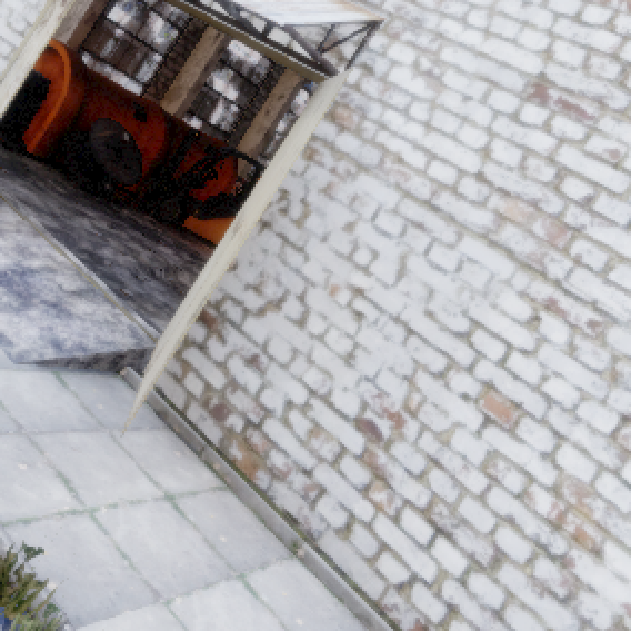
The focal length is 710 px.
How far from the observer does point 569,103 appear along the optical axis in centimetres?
716

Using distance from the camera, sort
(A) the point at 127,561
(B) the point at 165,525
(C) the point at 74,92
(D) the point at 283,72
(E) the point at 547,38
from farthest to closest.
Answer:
1. (D) the point at 283,72
2. (C) the point at 74,92
3. (E) the point at 547,38
4. (B) the point at 165,525
5. (A) the point at 127,561

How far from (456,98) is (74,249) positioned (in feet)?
20.4

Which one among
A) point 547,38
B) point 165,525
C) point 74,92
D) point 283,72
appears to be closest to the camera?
point 165,525

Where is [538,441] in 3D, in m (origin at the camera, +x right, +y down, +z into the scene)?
(2.16, 1.15, 7.02)

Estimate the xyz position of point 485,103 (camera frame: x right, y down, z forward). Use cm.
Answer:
(192, -239, 760)

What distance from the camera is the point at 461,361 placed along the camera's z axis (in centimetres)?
745

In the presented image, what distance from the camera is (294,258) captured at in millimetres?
8516

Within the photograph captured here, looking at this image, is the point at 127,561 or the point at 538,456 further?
the point at 538,456

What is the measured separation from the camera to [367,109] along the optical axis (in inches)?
326

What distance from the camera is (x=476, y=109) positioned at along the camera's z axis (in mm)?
7639

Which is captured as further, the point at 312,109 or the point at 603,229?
the point at 312,109

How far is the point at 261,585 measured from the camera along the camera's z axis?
22.1 feet

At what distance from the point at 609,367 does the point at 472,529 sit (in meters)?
2.05

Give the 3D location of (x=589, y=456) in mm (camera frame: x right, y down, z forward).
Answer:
(2567, 1261, 6798)

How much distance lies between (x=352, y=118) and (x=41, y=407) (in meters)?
4.59

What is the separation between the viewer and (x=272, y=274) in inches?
340

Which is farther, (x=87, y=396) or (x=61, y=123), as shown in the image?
(x=61, y=123)

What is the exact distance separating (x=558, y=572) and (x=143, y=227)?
35.7 ft

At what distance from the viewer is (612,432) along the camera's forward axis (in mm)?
6723

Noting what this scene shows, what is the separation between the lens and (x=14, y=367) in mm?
7586

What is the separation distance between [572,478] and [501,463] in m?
0.67

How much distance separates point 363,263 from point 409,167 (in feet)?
4.00
